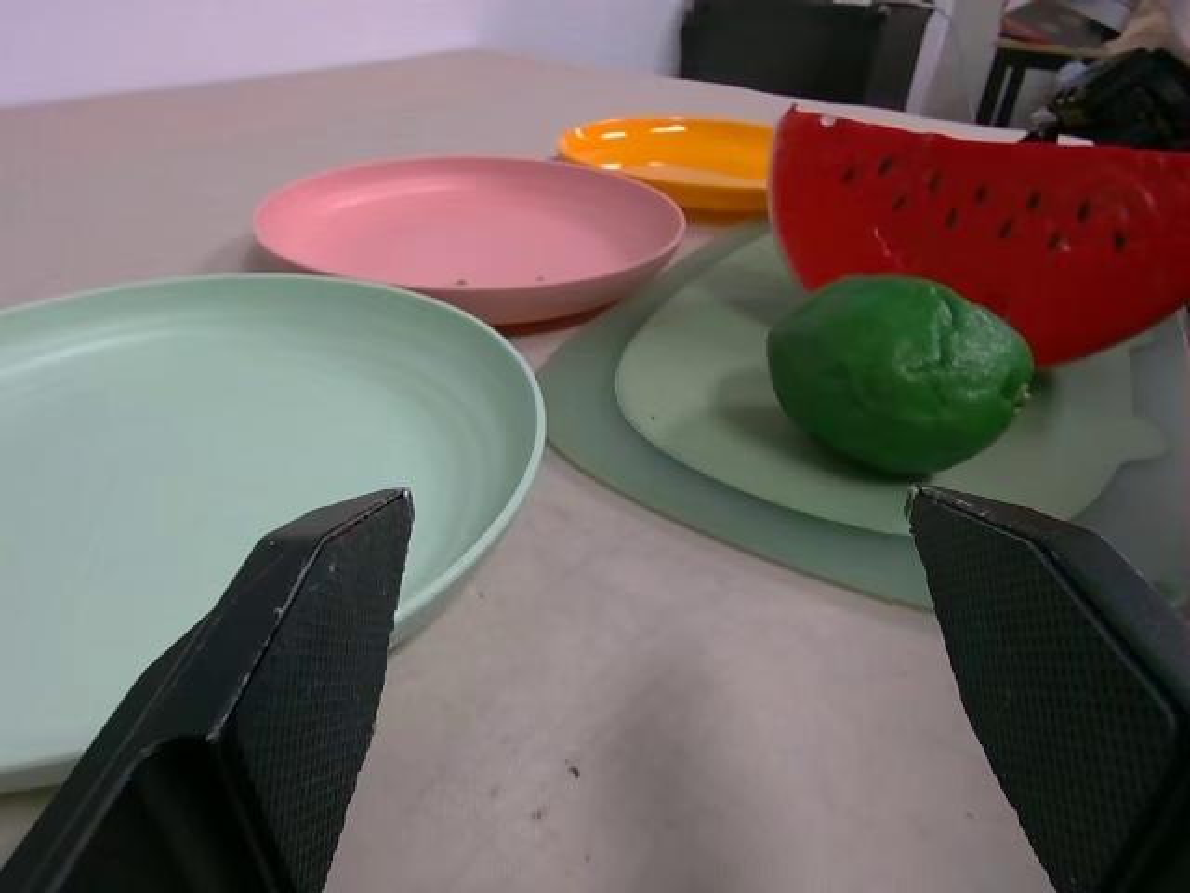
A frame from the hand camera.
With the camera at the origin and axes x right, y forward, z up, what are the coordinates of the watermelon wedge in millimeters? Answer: (146, 227, 67)
